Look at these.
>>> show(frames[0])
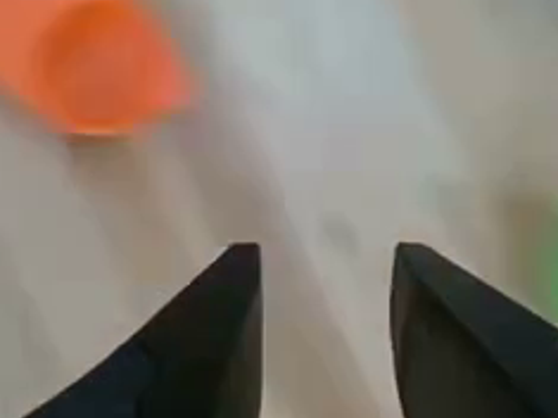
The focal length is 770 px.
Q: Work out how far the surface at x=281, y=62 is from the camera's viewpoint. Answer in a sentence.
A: It's roughly 364 mm from the lens.
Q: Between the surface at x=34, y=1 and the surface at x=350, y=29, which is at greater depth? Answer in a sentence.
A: The surface at x=350, y=29 is the more distant one.
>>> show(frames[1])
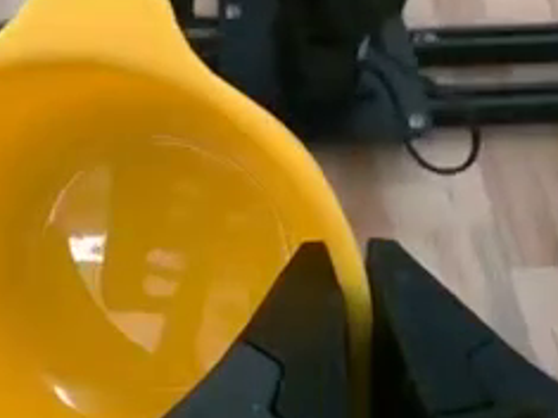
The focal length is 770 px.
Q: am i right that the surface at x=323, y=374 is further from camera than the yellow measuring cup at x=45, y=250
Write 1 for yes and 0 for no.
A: 0
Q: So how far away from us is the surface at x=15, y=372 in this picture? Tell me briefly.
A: About 131 mm from the camera.
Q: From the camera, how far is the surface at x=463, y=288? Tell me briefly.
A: Roughly 429 mm from the viewpoint.
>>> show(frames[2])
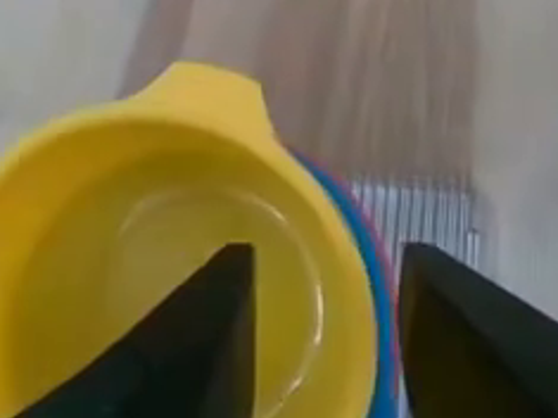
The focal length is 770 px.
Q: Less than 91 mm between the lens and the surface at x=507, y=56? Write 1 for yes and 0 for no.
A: 0
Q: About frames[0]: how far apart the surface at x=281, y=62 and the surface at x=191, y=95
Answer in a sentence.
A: I get 46 mm.
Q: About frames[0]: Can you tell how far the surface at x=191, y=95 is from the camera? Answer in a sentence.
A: I'd say 357 mm.
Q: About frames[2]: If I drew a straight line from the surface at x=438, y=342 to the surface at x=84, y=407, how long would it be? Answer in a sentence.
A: It comes to 42 mm.
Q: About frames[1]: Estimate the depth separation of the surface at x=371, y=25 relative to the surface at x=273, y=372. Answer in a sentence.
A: I'd say 348 mm.
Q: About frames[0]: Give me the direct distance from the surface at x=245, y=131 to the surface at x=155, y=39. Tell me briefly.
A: About 66 mm apart.
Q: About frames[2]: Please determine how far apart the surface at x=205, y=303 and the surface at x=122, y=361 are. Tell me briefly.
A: About 16 mm apart.
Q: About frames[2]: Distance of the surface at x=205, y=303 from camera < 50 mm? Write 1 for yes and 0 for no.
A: 0
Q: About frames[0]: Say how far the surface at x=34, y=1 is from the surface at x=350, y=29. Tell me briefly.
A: Around 147 mm, point to point.
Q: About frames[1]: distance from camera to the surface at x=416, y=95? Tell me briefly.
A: Estimated at 473 mm.
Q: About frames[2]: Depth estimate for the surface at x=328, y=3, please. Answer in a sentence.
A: It's about 232 mm away.
